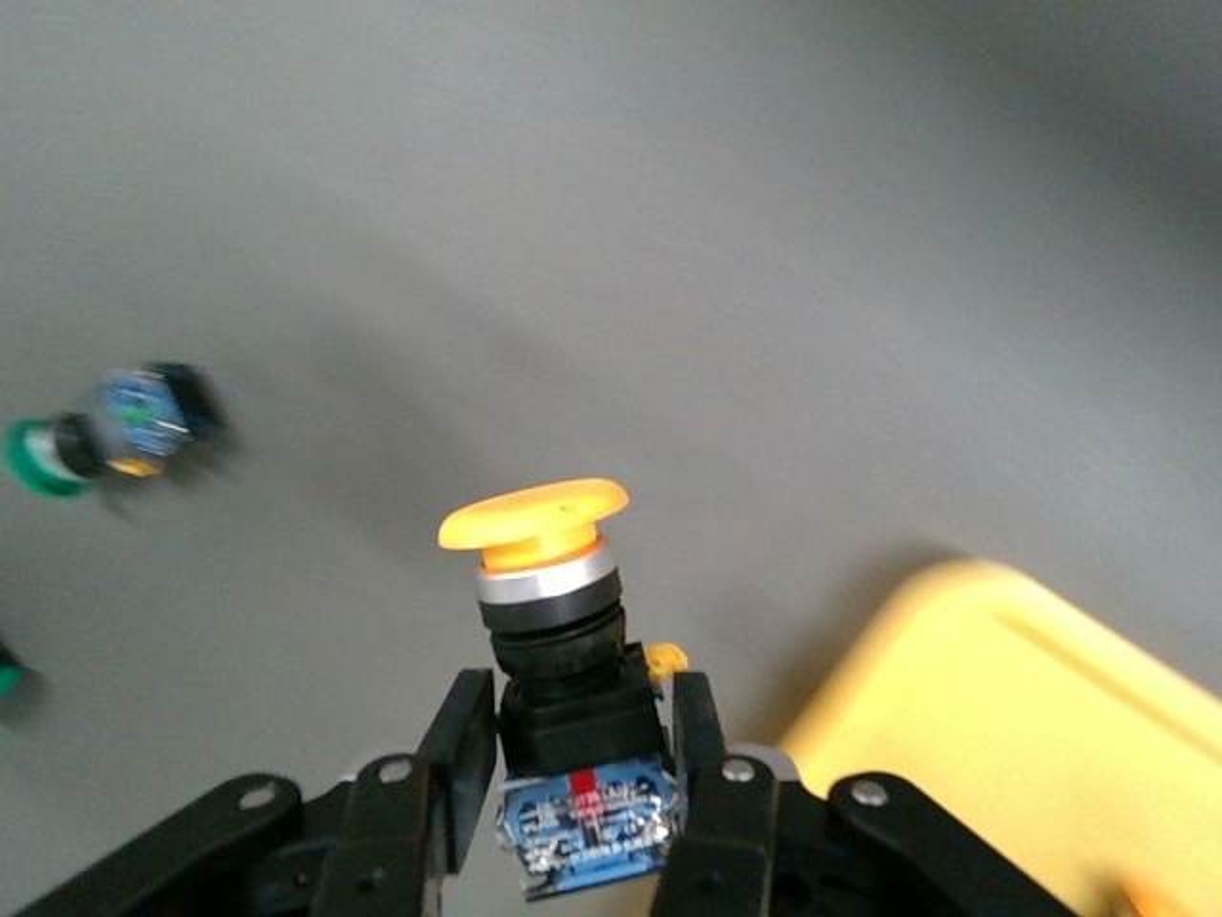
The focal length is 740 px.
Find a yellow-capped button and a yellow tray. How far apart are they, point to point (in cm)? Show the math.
Yellow-capped button: at (537, 526), depth ≈ 14.4 cm
Yellow tray: at (1062, 744), depth ≈ 32.4 cm
Difference in the image plane ≈ 24.1 cm
Depth difference = 32.4 − 14.4 = 18.0 cm
Distance = √(difference in the image plane² + depth difference²) = √(24.1² + 18.0²) = 30.1 cm
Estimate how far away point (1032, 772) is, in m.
0.327
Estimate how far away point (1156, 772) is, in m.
0.322
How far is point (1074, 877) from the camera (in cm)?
33.4
